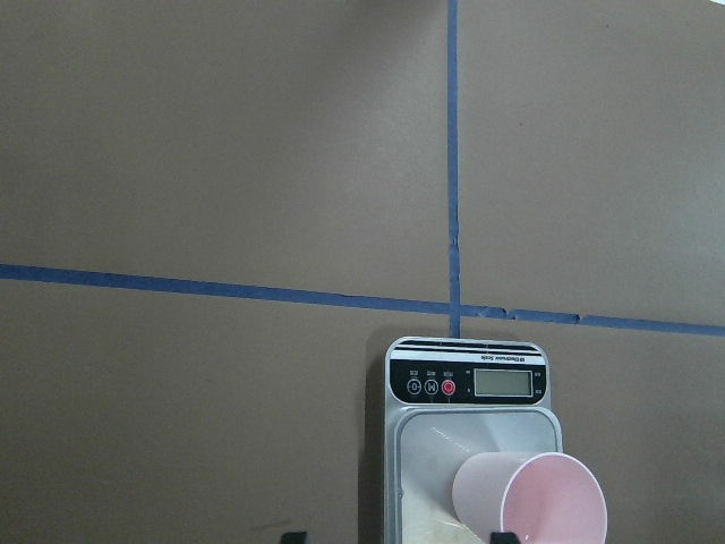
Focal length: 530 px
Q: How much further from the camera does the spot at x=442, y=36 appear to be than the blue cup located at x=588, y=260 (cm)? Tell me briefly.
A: I can't see the blue cup here.
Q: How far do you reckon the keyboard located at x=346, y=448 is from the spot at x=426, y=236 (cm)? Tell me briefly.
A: I can't spot any keyboard.
